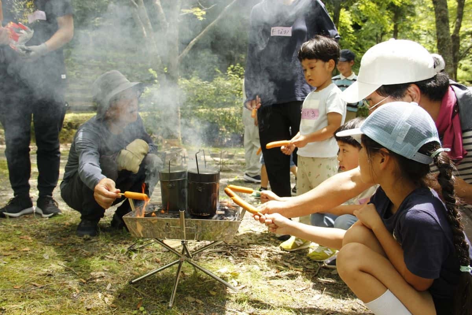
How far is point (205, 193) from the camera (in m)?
2.576
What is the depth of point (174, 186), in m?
2.736
